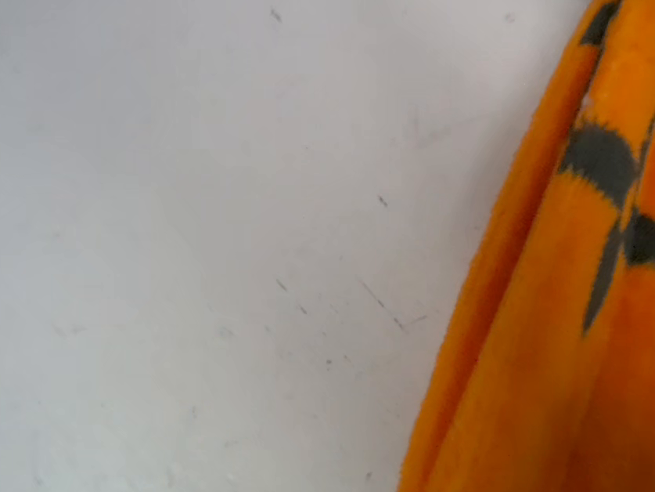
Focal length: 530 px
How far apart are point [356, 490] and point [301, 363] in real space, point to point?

roughly 0.032 m

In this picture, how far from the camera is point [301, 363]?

roughly 0.135 m

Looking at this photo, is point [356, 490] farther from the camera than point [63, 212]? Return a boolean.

false

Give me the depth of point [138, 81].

roughly 0.168 m

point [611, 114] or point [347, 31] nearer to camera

point [611, 114]

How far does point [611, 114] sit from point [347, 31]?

roughly 0.085 m

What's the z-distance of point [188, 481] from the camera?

roughly 0.126 m

